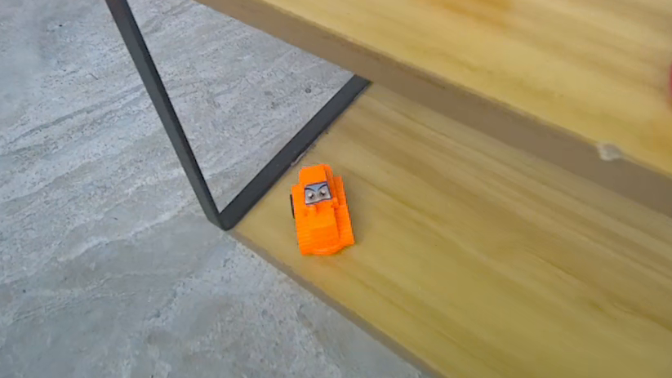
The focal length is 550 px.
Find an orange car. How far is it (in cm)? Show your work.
Pixel: (319, 209)
Opposite edges: (311, 167), (328, 254)
Size in pixels = sqrt((328 - 311)^2 + (254 - 167)^2) = 89 px
Actual size ≈ 4.4 cm
Depth = focal length * actual size / size in pixels = 550 * 4.4 / 89 = 27.2 cm
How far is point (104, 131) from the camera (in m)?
0.382
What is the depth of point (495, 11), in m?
0.149
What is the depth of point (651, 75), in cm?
13.2
